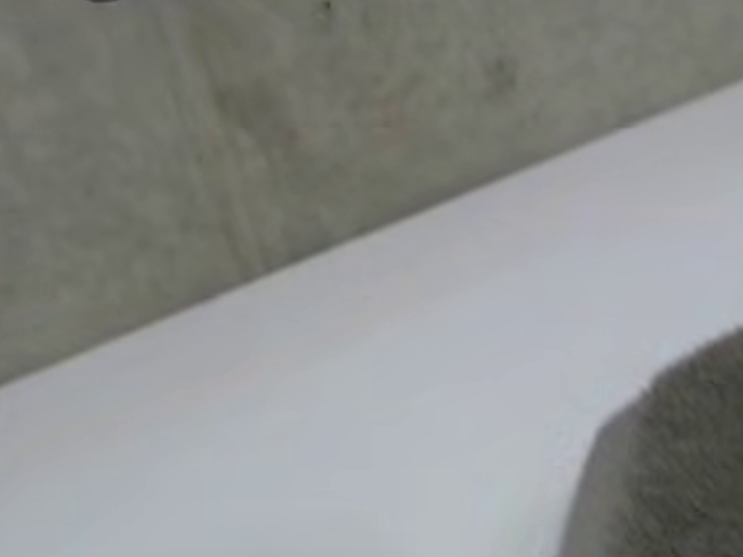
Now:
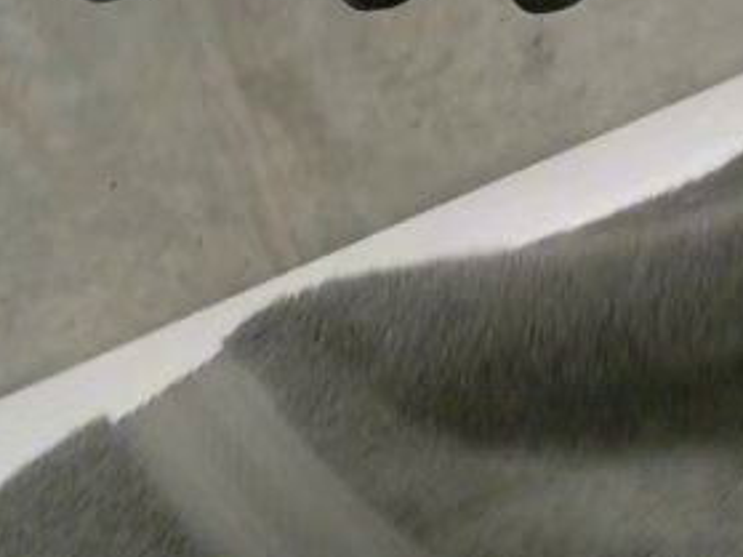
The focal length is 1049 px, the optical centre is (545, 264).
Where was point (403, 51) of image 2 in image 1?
[373, 73]
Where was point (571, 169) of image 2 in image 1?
[528, 193]
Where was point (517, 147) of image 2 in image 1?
[476, 166]
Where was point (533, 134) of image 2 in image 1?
[492, 154]
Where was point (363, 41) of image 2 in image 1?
[334, 62]
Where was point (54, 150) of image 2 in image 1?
[33, 160]
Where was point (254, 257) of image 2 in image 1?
[223, 265]
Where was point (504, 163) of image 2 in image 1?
[463, 181]
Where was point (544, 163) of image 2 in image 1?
[501, 183]
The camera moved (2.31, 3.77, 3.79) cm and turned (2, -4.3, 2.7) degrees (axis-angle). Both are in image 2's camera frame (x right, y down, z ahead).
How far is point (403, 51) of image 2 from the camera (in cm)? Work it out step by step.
Match in image 1: (373, 73)
Lens distortion: small
Without the rotation = (373, 73) rotated by (-2, 4.3, -2.7) degrees = (446, 119)
Shift in y = 119 - 51 = 68 px
Pixels from centre = 119 - 264 = -145 px
Depth = (focal length * move down - pixels from centre * move ahead) / shift = (1049 * 3.77 - (-145) * 3.79) / 68 = (3954.73 - (-549.55)) / 68 = 4504.28 / 68 = 66.2 cm
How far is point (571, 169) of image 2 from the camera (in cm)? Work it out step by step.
Match in image 1: (528, 193)
Lens distortion: small
Without the rotation = (528, 193) rotated by (-2, 4.3, -2.7) degrees = (604, 229)
Shift in y = 229 - 169 = 60 px
Pixels from centre = 229 - 264 = -35 px
Depth = (focal length * move down - pixels from centre * move ahead) / shift = (1049 * 3.77 - (-35) * 3.79) / 60 = (3954.73 - (-132.65)) / 60 = 4087.38 / 60 = 68.1 cm
